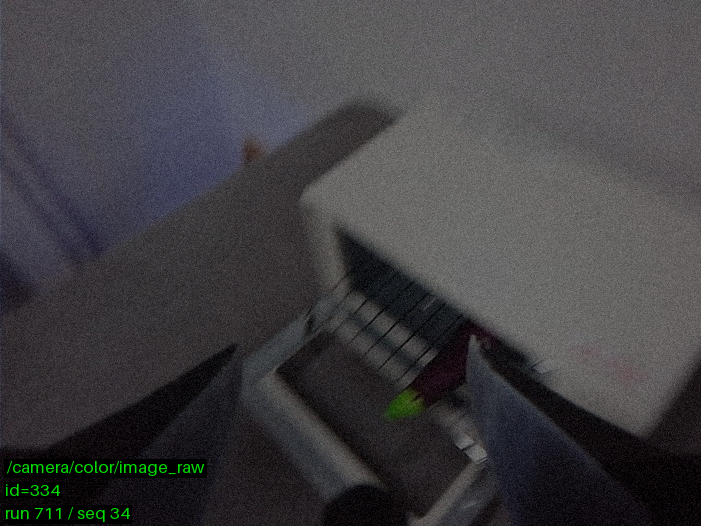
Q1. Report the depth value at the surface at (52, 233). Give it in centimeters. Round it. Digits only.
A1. 129

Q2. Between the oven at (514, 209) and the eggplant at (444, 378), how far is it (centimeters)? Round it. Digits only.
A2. 17

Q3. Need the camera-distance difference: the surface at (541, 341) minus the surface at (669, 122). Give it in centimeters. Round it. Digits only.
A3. -17

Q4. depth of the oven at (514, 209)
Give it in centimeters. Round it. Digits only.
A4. 44

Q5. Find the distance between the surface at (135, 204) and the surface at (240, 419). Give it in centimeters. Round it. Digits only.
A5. 104

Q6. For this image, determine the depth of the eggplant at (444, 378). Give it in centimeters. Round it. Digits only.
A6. 46

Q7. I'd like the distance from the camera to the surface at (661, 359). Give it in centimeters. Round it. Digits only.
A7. 34

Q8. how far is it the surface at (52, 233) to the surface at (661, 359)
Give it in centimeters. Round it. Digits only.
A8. 139

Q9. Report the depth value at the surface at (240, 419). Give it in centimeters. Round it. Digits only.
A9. 56

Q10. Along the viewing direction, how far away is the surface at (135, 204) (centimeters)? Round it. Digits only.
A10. 141

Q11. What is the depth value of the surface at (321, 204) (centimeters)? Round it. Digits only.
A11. 48

